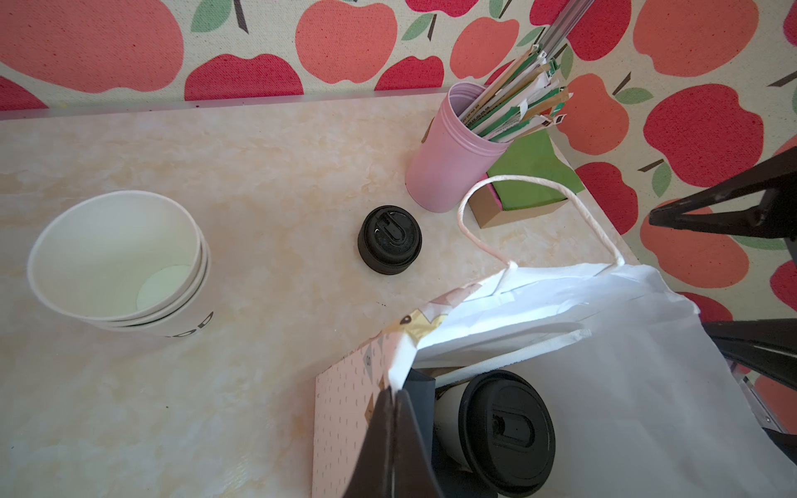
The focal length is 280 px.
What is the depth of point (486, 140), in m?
0.350
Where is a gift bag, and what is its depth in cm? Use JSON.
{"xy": [657, 429], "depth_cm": 19.3}
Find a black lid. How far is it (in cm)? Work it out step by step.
Location: (388, 241)
Edge pixels: (366, 262), (412, 216)
Size in pixels = √((412 − 366)² + (262 − 216)²) = 65 px
True size ≈ 9.0 cm
Distance = focal length × true size ÷ size in pixels = 280 × 9.0 ÷ 65 = 38.8 cm
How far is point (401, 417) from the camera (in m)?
0.078
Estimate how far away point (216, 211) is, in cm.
36.3
